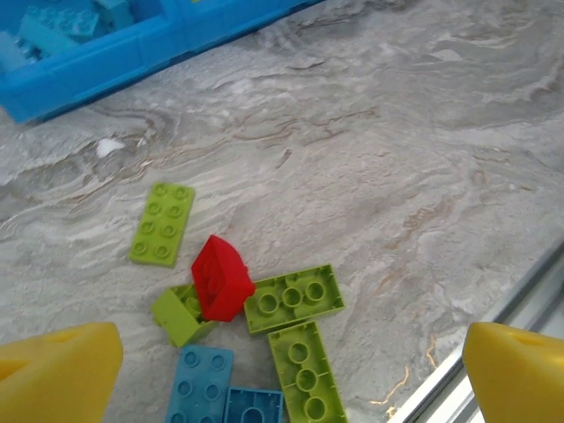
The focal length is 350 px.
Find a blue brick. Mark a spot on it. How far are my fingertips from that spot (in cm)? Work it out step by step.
Where the fingertips would meet: pixel (291, 342), depth ≈ 9.3 cm
Blue brick: pixel (200, 387), depth ≈ 19.9 cm
Ahead = object depth - fingertip depth = 19.9 - 9.3 = 10.6 cm
Right of the fingertips ≈ -5.1 cm
Down from the fingertips ≈ 6.7 cm
Straight-line distance = √(ahead² + right² + down²) = √(10.6² + (-5.1)² + 6.7²) = 13.5 cm
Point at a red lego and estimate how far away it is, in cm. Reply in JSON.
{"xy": [224, 284], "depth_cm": 20.3}
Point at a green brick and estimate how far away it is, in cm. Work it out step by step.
Location: (304, 372)
Opposite edges: (281, 385), (331, 370)
Size in pixels = √((331 - 281)² + (385 - 370)²) = 52 px
Real size ≈ 3.1 cm
Distance from the camera = focal length × real size / size in pixels = 350 × 3.1 / 52 = 20.9 cm
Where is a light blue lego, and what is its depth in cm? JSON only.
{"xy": [118, 17], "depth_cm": 32.6}
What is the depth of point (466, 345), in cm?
9.2
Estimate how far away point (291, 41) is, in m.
0.369
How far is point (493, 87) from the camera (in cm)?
36.7
